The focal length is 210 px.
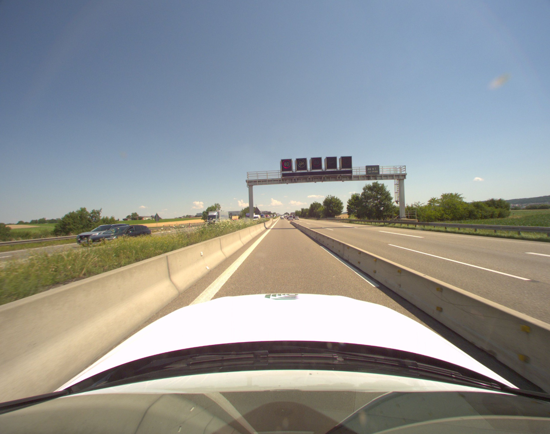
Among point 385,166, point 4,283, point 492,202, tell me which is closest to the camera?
point 4,283

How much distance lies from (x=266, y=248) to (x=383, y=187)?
53693 mm

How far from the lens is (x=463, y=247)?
31.2ft

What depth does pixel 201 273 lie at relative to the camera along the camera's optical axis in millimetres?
5205

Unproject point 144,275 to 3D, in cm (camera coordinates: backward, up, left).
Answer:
(-337, -97, 221)

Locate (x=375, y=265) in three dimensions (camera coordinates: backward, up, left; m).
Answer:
(-4.98, -1.19, -2.34)

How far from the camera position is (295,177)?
26637 mm

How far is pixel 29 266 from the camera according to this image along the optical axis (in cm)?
297

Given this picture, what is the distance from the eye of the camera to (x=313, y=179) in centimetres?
2684

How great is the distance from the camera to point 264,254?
8468 mm

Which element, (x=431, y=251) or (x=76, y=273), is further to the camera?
(x=431, y=251)

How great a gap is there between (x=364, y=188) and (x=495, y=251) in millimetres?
53126

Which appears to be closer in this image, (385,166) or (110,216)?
(385,166)

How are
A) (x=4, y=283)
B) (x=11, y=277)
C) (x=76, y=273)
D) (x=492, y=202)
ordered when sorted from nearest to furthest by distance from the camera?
(x=4, y=283), (x=11, y=277), (x=76, y=273), (x=492, y=202)

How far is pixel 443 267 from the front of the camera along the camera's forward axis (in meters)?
5.87

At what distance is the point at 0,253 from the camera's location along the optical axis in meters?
16.2

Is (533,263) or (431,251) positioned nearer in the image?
(533,263)

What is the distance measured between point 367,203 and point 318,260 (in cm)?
5985

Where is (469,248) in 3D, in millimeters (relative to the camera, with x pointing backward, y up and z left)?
(-9138, -1428, -8456)

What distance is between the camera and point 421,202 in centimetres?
6184

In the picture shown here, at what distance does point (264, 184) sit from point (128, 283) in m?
24.5

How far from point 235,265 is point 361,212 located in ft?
190

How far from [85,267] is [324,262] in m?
5.94
